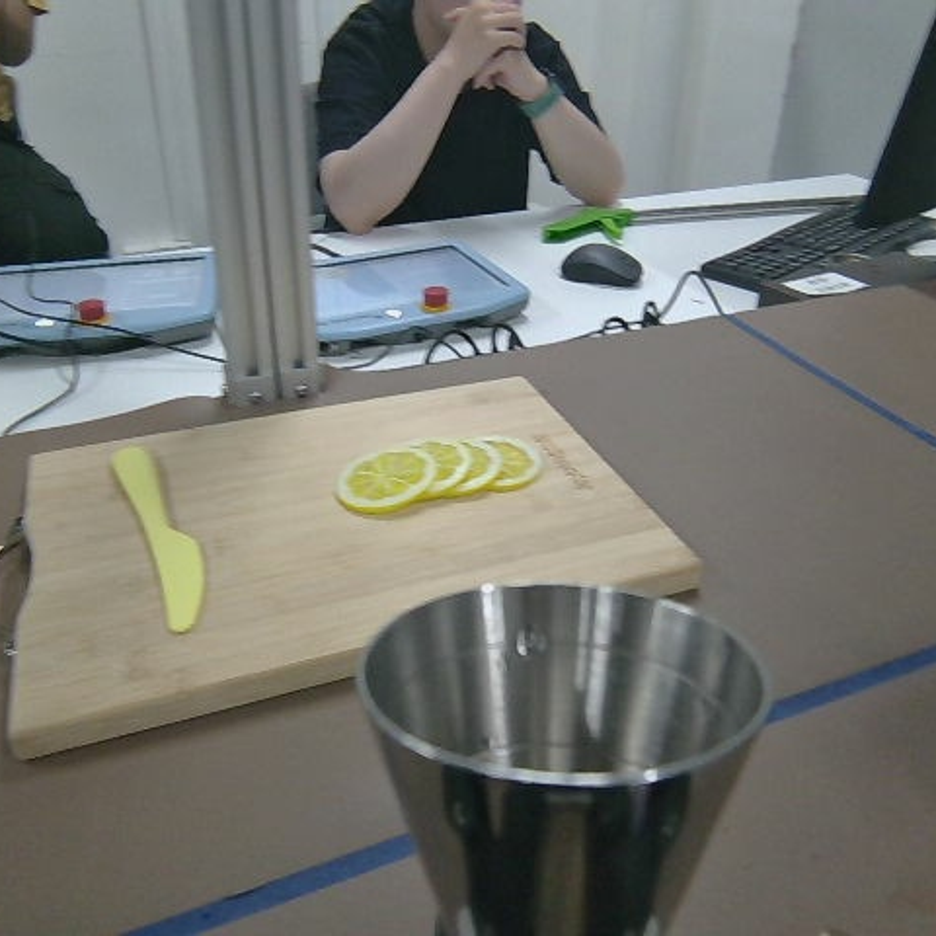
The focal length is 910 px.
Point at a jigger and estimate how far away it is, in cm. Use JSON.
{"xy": [564, 726], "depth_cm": 13.5}
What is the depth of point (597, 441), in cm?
61.2
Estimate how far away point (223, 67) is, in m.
0.527
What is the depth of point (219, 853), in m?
0.342
